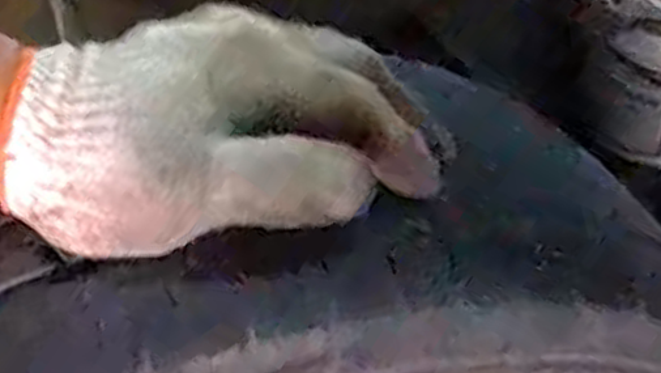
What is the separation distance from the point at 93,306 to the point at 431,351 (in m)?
0.111

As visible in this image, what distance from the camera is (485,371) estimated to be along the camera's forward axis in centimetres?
33.4

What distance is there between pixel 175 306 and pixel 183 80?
0.072 metres

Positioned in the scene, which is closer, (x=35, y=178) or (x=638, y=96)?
(x=35, y=178)

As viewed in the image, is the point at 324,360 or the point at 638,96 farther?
the point at 638,96

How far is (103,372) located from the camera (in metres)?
0.298

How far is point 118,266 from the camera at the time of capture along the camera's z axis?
1.035 feet

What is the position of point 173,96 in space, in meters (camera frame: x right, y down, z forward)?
(-0.049, -0.028, 0.300)

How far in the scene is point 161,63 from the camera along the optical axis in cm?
30.7

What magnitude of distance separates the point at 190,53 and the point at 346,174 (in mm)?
63

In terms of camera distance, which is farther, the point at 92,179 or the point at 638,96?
the point at 638,96

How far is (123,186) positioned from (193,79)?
40mm

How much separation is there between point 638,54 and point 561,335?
0.337 m

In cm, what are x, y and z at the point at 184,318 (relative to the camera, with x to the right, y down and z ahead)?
(-4.6, 4.2, 30.8)

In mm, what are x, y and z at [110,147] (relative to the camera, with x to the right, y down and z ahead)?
(-67, -12, 293)

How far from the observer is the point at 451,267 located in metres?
0.340

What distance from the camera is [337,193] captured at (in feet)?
0.998

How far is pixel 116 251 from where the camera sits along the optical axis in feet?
0.990

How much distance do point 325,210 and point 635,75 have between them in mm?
412

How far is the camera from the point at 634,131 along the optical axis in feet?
2.287

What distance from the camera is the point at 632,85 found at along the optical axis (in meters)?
0.659
